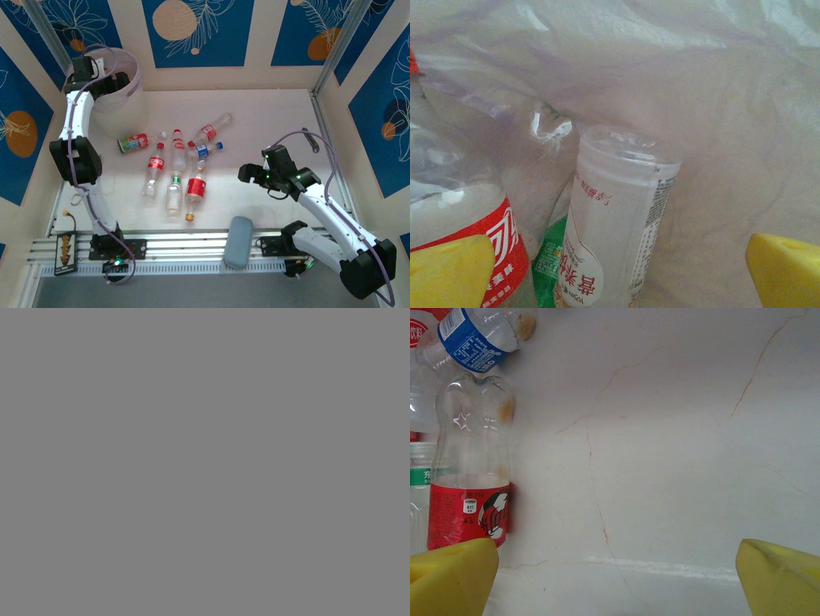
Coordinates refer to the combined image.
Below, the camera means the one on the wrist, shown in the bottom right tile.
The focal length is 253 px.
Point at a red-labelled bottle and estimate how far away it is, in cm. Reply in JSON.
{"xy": [471, 494], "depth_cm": 22.2}
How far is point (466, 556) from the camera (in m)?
0.077
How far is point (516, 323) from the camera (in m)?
0.234
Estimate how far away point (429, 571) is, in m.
0.068
